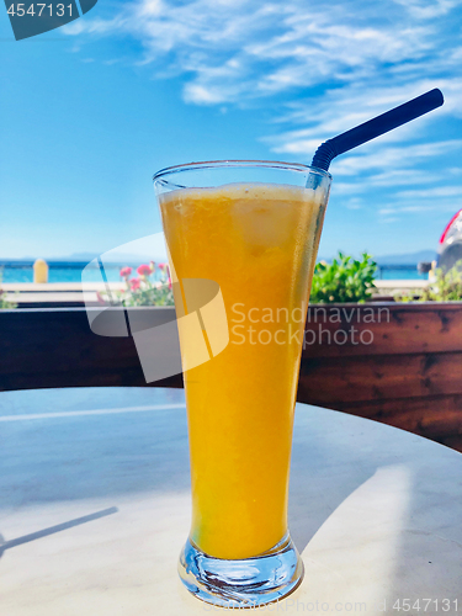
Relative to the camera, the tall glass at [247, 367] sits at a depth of 0.234 m.
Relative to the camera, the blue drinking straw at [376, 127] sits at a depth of 0.273 m.
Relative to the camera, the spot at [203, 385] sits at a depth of 0.241 m.
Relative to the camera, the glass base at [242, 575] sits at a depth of 0.231 m.
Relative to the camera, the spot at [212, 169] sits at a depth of 0.227 m.
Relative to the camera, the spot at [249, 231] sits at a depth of 0.230 m.
